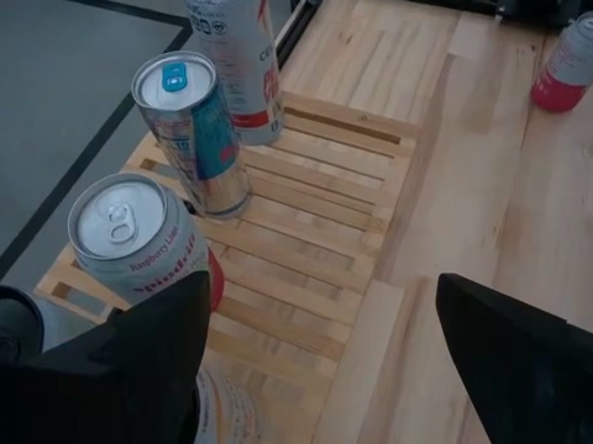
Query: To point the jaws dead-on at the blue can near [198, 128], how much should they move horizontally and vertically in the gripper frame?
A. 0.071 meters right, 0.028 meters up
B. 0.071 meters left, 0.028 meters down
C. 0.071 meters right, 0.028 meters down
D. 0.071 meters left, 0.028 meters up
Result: D.
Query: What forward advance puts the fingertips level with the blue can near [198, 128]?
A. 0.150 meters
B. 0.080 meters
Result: A.
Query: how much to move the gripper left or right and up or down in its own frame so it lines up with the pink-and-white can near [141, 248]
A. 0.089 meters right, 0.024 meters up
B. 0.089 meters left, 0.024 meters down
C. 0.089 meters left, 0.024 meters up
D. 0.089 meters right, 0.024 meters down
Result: B.
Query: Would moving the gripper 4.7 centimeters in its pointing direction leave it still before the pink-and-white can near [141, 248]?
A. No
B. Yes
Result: B.
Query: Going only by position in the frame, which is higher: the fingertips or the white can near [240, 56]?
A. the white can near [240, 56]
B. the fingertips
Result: A.
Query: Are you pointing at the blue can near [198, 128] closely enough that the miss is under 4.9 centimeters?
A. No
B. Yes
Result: A.
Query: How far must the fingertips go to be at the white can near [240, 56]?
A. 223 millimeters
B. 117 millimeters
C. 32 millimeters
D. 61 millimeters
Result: A.
